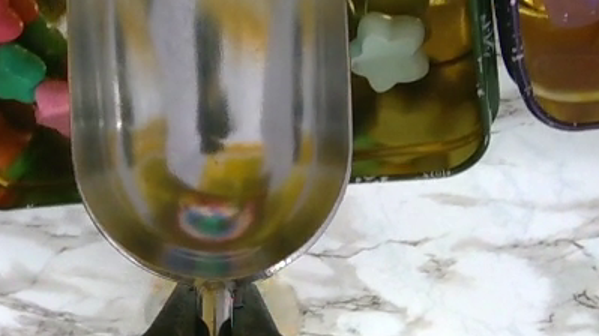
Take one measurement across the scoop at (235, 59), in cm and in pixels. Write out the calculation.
Physical size ≈ 5.6 cm
Opposite edges: (69, 64), (347, 57)
Apparent size = √((347 − 69)² + (64 − 57)²) = 278 px
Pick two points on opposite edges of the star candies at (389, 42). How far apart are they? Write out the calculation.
Physical size ≈ 2.0 cm
Opposite edges: (389, 15), (389, 89)
Apparent size = 89 − 15 = 74 px
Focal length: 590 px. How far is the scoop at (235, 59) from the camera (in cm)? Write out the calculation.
Distance from the camera = focal length × physical size ÷ apparent size = 590 × 5.6 ÷ 278 = 11.9 cm
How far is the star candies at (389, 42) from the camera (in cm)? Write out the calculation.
Distance from the camera = focal length × physical size ÷ apparent size = 590 × 2.0 ÷ 74 = 15.9 cm
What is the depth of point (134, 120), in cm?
11.8
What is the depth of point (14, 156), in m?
0.22
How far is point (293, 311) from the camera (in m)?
0.30
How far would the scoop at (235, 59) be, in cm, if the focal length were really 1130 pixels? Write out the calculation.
Distance from the camera = focal length × physical size ÷ apparent size = 1130 × 5.6 ÷ 278 = 22.8 cm
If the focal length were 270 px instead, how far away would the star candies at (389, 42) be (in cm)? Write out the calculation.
Distance from the camera = focal length × physical size ÷ apparent size = 270 × 2.0 ÷ 74 = 7.3 cm
